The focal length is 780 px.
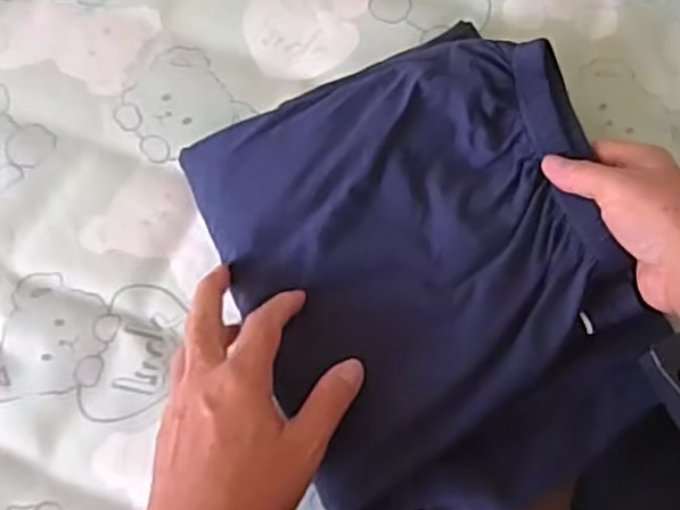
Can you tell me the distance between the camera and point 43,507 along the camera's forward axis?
21.03 inches

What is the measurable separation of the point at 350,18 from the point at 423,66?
0.381ft

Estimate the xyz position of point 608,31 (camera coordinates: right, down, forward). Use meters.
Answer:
(0.209, -0.175, 0.576)

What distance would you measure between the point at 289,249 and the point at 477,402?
6.27 inches

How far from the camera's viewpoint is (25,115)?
639 millimetres

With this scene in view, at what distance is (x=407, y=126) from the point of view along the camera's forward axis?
0.523 meters

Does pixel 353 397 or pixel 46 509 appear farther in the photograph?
pixel 46 509

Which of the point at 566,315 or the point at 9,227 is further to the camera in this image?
the point at 9,227

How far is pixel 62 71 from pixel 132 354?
0.771ft

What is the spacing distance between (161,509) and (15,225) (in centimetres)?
28.1

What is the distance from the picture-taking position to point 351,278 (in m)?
0.517

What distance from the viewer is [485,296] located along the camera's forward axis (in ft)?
1.591

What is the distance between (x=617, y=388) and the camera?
0.490m

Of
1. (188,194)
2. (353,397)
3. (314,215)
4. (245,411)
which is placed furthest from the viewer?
(188,194)

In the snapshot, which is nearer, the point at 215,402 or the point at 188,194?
the point at 215,402

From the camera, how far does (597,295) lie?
0.468 meters

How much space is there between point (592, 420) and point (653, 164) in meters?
0.169

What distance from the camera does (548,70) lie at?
0.517 metres

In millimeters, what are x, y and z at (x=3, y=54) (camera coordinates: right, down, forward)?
(-255, -158, 661)

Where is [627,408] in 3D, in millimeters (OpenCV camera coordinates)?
(190, 102, 498)

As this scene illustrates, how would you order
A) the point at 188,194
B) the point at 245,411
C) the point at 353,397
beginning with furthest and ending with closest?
1. the point at 188,194
2. the point at 353,397
3. the point at 245,411

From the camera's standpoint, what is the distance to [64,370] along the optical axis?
56.1 cm

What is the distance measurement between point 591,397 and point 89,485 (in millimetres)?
317
